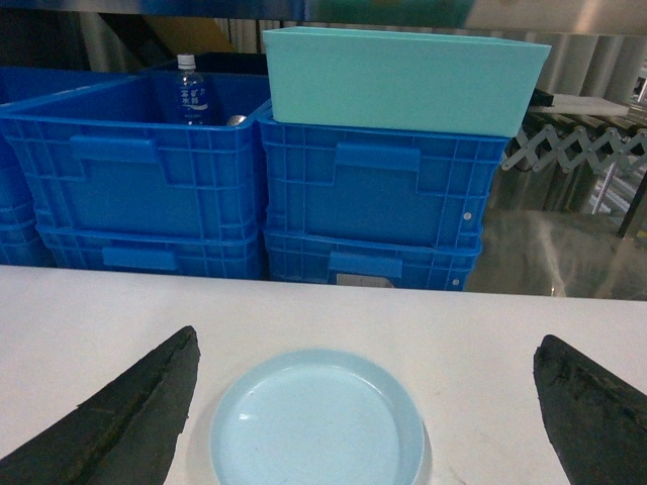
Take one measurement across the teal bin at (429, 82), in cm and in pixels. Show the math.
Actual size ~ 30.1 cm
Opposite edges: (268, 72), (533, 90)
Apparent size = sqrt((533 - 268)**2 + (90 - 72)**2) = 266 px
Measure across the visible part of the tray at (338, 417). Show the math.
Actual size ~ 18.6 cm
Opposite edges: (213, 417), (420, 417)
Apparent size = 420 - 213 = 207 px
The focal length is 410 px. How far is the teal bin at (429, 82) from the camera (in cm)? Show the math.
Depth = focal length * actual size / apparent size = 410 * 30.1 / 266 = 46.4 cm
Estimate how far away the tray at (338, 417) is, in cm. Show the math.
Depth = focal length * actual size / apparent size = 410 * 18.6 / 207 = 36.8 cm
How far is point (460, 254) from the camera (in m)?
0.564
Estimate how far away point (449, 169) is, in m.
0.512
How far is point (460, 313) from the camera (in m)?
0.527
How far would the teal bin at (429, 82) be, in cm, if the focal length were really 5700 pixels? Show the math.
Depth = focal length * actual size / apparent size = 5700 * 30.1 / 266 = 645.0 cm
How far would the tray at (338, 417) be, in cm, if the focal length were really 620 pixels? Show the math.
Depth = focal length * actual size / apparent size = 620 * 18.6 / 207 = 55.7 cm
